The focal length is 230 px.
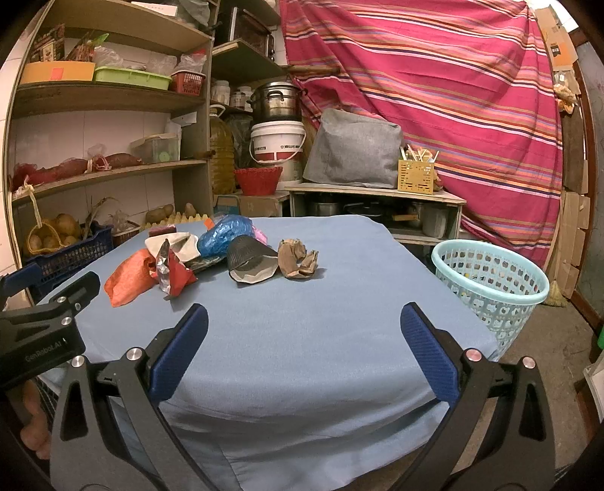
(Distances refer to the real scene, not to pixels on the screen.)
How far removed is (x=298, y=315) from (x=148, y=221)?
97.1 cm

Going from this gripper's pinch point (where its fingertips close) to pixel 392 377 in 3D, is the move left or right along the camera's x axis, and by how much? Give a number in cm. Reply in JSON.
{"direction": "right", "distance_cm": 8.0}

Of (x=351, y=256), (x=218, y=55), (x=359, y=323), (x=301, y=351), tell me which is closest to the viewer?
(x=301, y=351)

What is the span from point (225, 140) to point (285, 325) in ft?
3.76

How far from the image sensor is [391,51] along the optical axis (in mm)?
937

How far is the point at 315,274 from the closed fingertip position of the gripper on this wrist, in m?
0.23

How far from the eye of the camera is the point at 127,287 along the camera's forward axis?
0.28 metres

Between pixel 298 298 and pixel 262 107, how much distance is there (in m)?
1.15

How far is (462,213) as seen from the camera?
3.700ft

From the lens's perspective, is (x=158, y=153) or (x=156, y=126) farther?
(x=156, y=126)

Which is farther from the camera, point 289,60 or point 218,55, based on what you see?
point 289,60

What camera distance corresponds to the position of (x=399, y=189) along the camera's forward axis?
2.948 feet

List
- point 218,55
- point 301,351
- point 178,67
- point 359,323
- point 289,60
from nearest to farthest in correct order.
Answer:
point 301,351
point 359,323
point 178,67
point 218,55
point 289,60

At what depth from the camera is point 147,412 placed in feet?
0.13

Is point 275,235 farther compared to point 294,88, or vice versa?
point 294,88

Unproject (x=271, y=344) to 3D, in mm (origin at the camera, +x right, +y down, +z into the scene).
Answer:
(-31, 105, 218)

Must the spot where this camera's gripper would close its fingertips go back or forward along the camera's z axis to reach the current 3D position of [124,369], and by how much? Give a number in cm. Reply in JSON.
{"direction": "back", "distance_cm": 7.7}

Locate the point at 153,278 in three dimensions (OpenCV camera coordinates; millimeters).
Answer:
(-241, 62, 319)

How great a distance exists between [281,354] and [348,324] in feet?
0.27

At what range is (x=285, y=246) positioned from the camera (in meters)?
0.34

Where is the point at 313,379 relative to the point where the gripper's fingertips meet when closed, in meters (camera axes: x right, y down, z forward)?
(0.009, 0.083, 0.046)

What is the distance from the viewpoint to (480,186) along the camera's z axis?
1.00 metres

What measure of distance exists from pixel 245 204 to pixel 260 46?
1.06 meters

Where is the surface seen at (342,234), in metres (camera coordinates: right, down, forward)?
(0.097, -0.014, 0.551)

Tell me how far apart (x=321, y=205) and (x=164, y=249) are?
888mm

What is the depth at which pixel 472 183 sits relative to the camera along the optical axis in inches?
39.97

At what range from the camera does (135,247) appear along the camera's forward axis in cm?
50.3
